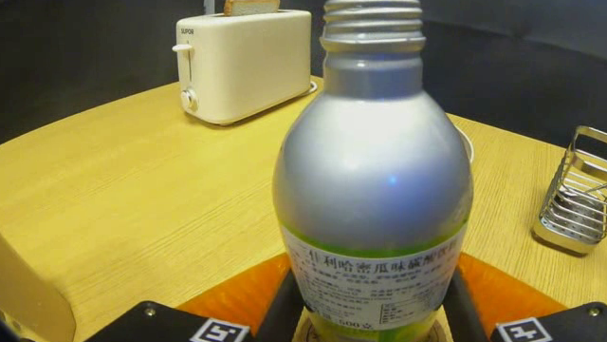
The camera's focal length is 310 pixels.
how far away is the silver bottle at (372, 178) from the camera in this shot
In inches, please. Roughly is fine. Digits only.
3
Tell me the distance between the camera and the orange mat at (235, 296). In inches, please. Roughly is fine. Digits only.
4
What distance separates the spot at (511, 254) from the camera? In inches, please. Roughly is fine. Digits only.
8
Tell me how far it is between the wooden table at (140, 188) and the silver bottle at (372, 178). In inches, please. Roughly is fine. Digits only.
14
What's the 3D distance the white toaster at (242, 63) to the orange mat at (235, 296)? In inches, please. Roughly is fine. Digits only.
15
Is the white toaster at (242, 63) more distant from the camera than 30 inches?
No.
